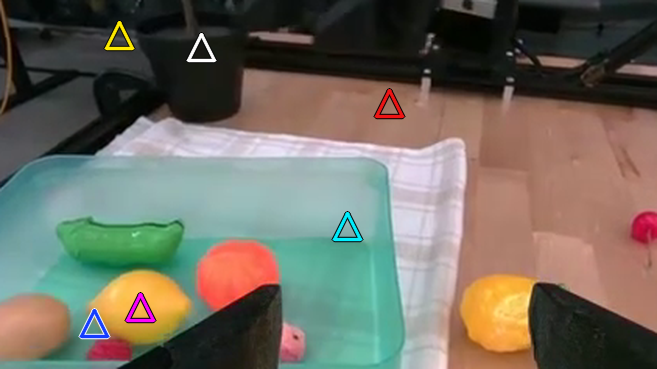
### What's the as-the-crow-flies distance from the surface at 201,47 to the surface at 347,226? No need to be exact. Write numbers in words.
Twenty-seven centimetres.

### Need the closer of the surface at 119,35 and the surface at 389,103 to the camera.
The surface at 389,103.

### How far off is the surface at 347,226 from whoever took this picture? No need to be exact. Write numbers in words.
Thirty-nine centimetres.

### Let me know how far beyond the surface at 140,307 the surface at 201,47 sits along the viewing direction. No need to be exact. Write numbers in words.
Twenty-five centimetres.

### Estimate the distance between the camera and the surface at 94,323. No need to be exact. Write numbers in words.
Thirty-two centimetres.

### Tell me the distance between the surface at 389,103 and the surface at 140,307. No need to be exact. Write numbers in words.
Forty-two centimetres.

